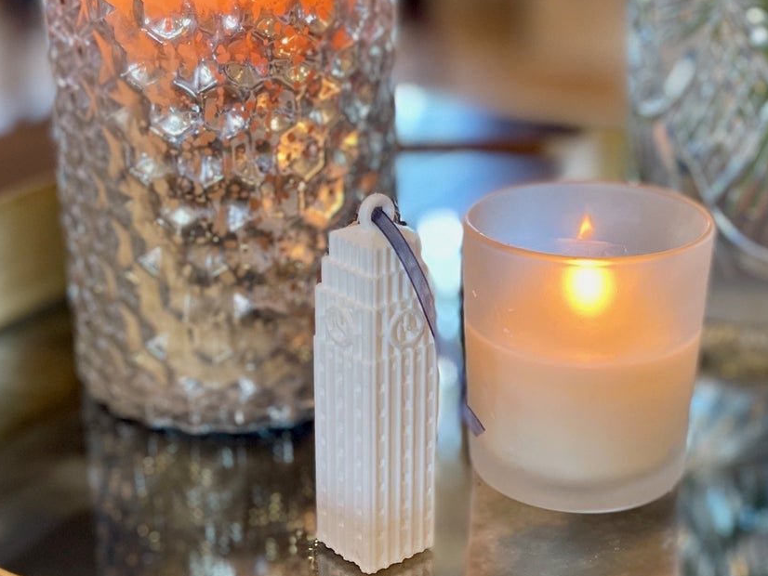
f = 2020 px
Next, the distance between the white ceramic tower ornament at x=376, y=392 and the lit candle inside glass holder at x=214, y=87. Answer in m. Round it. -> Approx. 0.11 m.
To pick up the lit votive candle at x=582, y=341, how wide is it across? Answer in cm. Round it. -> Approx. 6 cm.
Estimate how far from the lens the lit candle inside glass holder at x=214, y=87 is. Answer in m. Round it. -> Approx. 0.55 m.
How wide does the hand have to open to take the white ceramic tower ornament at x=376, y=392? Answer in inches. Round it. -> Approx. 1 in.
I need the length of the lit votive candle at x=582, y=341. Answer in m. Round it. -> Approx. 0.09 m.
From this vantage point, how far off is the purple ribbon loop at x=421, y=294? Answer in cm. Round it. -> Approx. 49 cm.
